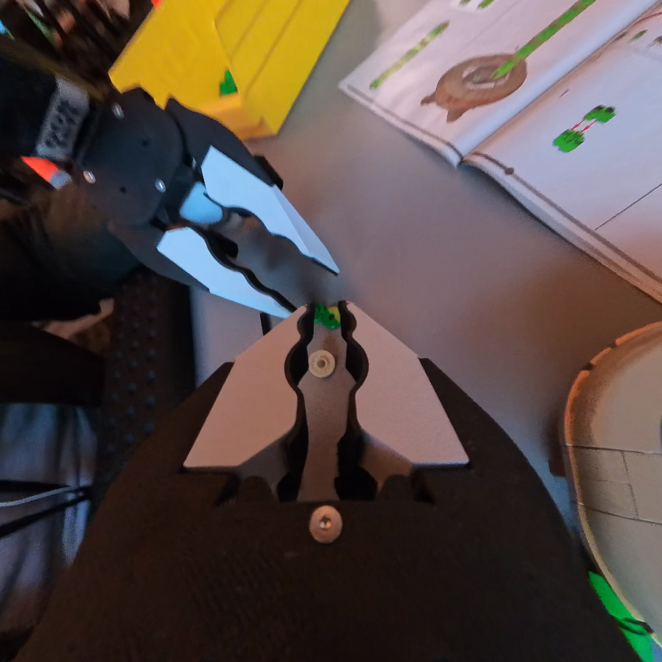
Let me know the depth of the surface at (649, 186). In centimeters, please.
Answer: 13.7 cm
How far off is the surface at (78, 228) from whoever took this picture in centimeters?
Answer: 27.5 cm
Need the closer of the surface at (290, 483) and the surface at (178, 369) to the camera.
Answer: the surface at (290, 483)
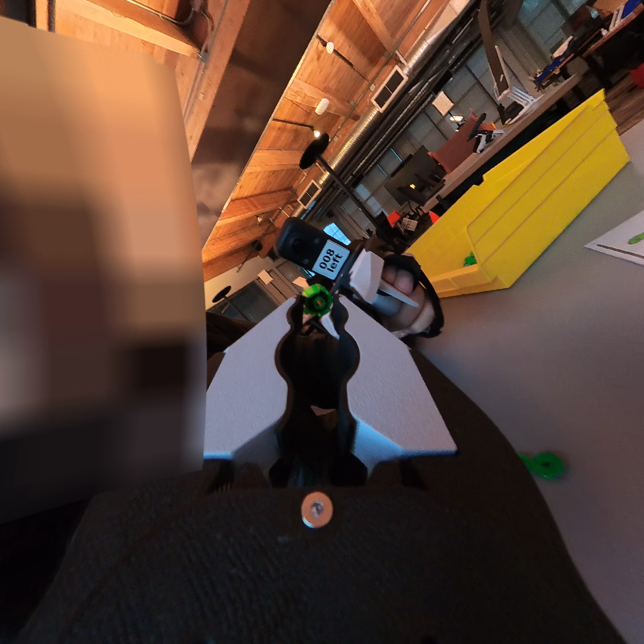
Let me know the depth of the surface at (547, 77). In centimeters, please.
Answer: 426.7 cm
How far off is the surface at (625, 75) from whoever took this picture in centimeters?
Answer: 379.7 cm
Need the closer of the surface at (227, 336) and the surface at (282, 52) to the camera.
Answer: the surface at (227, 336)
